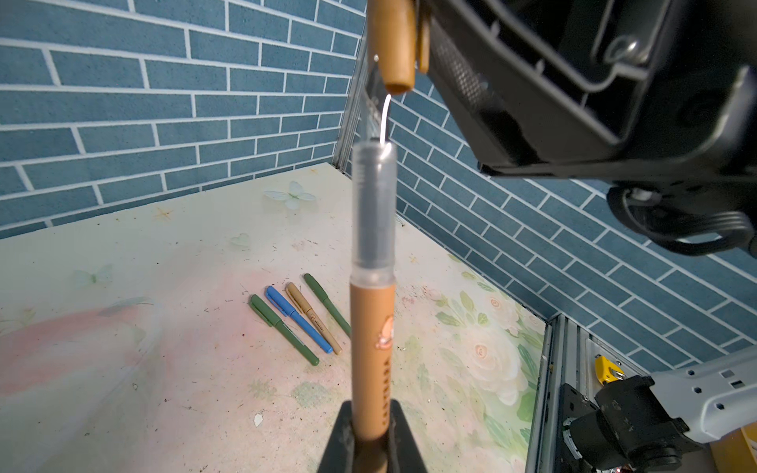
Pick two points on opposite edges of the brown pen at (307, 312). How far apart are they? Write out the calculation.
Real size ≈ 13.2 cm
Edge pixels: (286, 285), (339, 353)
Size in pixels = √((339 - 286)² + (353 - 285)²) = 86 px
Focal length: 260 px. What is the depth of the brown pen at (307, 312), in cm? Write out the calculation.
Distance = focal length · real size / size in pixels = 260 · 13.2 / 86 = 39.9 cm
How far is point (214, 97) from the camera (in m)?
0.452
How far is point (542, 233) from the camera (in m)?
0.598
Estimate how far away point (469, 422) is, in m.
0.382
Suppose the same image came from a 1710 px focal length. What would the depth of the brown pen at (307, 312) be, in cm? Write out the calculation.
Distance = focal length · real size / size in pixels = 1710 · 13.2 / 86 = 262.5 cm
